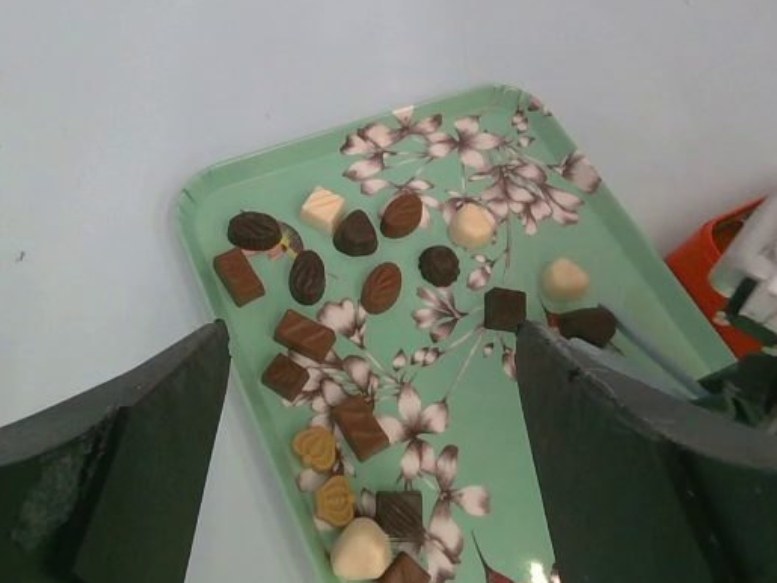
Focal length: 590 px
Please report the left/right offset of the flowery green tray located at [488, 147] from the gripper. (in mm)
91 mm to the right
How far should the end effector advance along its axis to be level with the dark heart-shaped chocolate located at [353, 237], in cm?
18.8 cm
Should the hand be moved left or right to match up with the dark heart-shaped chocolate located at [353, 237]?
left
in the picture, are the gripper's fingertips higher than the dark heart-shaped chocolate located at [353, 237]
no
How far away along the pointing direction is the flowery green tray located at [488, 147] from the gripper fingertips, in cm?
29.2 cm
